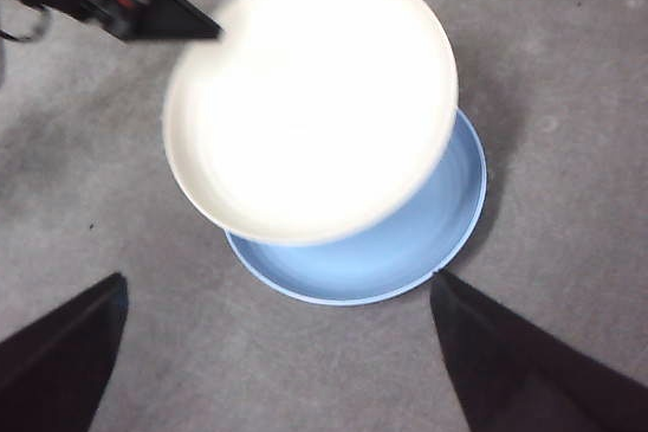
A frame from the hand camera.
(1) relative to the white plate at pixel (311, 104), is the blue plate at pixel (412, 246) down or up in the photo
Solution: down
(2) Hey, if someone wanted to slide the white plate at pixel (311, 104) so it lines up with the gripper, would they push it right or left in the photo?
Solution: left
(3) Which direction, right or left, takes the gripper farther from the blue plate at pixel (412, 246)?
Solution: left
